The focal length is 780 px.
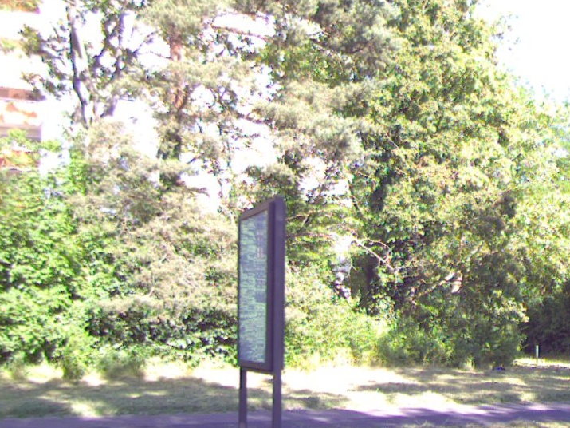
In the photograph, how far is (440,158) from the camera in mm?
30982

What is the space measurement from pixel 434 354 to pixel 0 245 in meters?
14.5

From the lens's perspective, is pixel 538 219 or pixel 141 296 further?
pixel 538 219

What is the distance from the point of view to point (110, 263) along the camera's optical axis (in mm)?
20628

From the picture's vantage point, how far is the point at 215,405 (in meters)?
14.3

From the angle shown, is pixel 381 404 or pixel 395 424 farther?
pixel 381 404

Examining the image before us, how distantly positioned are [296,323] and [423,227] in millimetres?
9788

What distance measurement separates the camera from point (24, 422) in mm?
12067

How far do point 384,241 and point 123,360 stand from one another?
12951mm

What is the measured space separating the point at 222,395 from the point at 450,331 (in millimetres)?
14755

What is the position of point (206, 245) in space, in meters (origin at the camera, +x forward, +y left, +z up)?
(20.87, 1.96, -0.80)

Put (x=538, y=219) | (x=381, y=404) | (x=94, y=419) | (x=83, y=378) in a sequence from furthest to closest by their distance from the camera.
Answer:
(x=538, y=219) > (x=83, y=378) > (x=381, y=404) > (x=94, y=419)

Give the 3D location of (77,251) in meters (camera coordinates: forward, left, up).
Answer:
(21.19, 5.25, -0.98)

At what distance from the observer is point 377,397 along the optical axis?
15.6 metres

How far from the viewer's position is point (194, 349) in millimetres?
20828

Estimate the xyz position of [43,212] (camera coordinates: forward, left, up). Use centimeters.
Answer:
(2069, 590, -5)

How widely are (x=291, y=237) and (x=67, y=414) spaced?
57.1ft

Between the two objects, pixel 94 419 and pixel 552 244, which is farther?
pixel 552 244

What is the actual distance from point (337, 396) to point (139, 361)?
21.8 ft

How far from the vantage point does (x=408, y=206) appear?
25599mm

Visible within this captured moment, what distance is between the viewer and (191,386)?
55.8 ft

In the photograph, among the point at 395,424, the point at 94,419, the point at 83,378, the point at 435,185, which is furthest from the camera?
the point at 435,185

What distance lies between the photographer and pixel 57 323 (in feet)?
64.3
